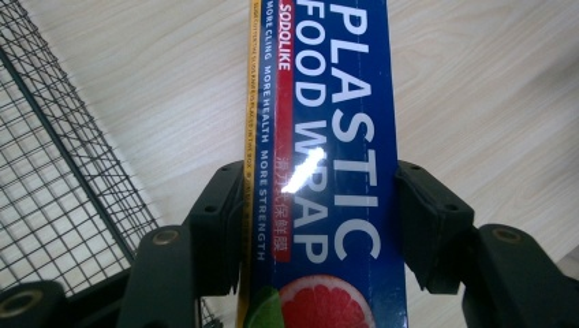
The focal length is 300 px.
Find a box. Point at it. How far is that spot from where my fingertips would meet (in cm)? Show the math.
Where the fingertips would meet: pixel (314, 183), depth: about 11.4 cm
Box: pixel (322, 267), depth: about 8.2 cm
Forward = object depth - fingertip depth = 8.2 - 11.4 = -3.2 cm
Right of the fingertips: about 0.0 cm
Down from the fingertips: about 2.1 cm
Distance = sqrt(forward^2 + right^2 + down^2) = sqrt((-3.2)^2 + 0.0^2 + 2.1^2) = 3.8 cm
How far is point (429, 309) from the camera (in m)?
0.269
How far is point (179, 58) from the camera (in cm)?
24.2
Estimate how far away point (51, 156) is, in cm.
22.8
